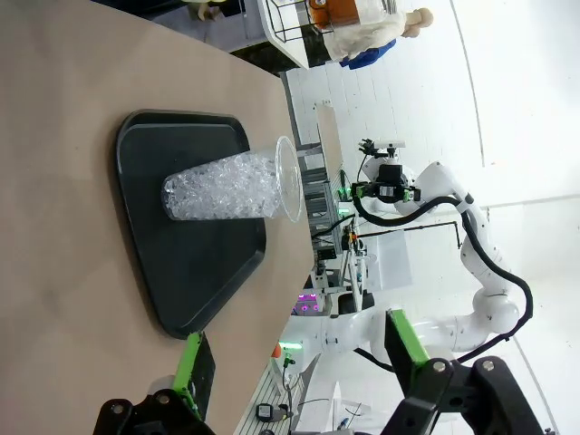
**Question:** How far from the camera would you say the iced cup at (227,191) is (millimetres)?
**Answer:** about 331 millimetres

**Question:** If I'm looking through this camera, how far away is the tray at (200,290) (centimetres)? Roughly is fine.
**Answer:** about 41 centimetres

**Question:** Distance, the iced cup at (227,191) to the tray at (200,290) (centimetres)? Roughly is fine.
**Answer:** about 15 centimetres

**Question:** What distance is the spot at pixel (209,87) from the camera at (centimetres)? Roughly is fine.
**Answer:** about 49 centimetres

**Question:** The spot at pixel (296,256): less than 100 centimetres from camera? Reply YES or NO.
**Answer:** YES

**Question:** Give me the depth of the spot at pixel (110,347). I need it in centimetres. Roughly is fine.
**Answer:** about 25 centimetres

